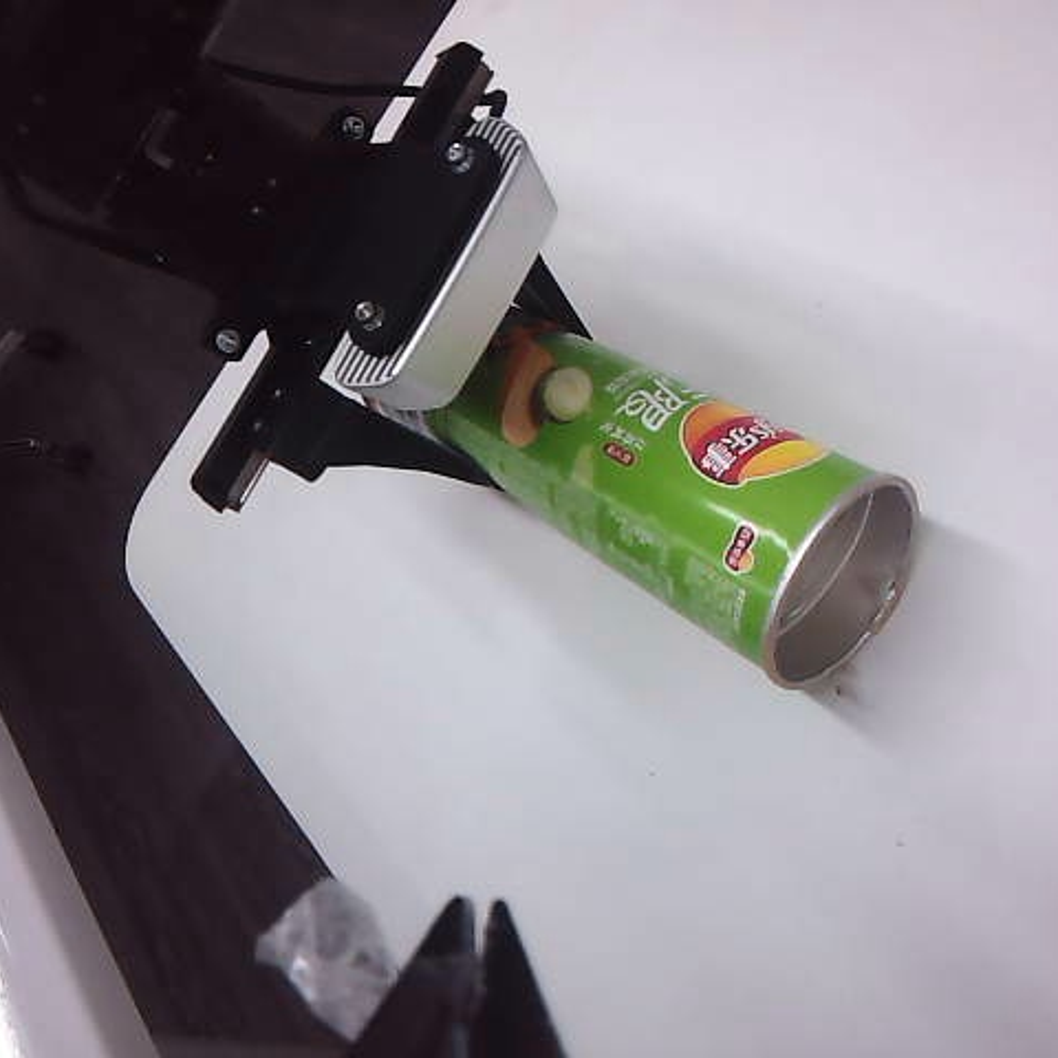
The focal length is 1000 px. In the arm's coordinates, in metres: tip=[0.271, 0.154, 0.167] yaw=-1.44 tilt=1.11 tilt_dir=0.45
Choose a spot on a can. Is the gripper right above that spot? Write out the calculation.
Can: pixel (770, 538)
Spot straight below the gripper: (994, 1000)
Gap right in the image ≈ -0.016 m
Gap up in the image ≈ 0.097 m
Image right, in the arm's axes = (cos(yaw), sin(yaw)) = (cos(-1.44), sin(-1.44)) = (0.130, -0.991)
Image up, in the arm's axes = (-sin(yaw), cos(yaw)) = (0.991, 0.130)
Move = gap right × image right + gap up × image up = -0.016 × (0.130, -0.991) + 0.097 × (0.991, 0.130) = (0.094, 0.028) m
Target = tip + move = (0.271, 0.154) + (0.094, 0.028) = (0.365, 0.182) m
Length of the move = √(0.094² + 0.028²) = 0.098 m
Lined up (within 0.02 m)? 0.098 ≥ 0.02, so no
